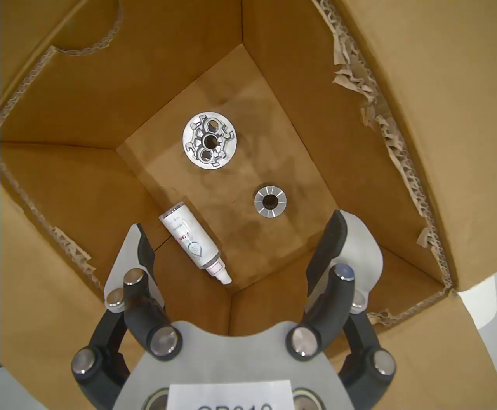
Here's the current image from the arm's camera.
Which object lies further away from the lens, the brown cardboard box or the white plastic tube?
The white plastic tube.
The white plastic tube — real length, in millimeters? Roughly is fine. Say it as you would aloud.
One hundred thirty-eight millimetres.
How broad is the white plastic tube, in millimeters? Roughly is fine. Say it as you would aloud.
Thirty-seven millimetres.
